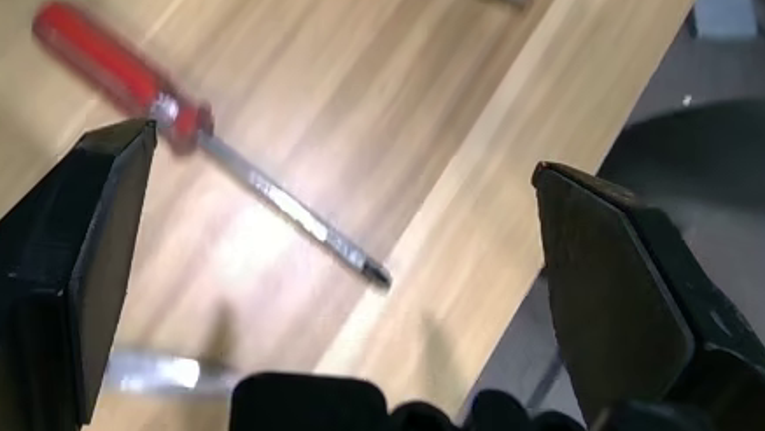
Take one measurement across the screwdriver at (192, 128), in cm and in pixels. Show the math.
True size ≈ 18.3 cm
Opposite edges: (39, 11), (389, 279)
Apparent size = √((389 - 39)² + (279 - 11)²) = 441 px
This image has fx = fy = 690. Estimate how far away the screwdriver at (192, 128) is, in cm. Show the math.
Distance from the camera = focal length · true size / apparent size = 690 · 18.3 / 441 = 28.6 cm
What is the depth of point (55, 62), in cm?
31.1
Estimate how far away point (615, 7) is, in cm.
29.6
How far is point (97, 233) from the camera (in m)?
0.089
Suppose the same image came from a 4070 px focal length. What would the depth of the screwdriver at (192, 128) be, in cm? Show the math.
Distance from the camera = focal length · true size / apparent size = 4070 · 18.3 / 441 = 168.9 cm
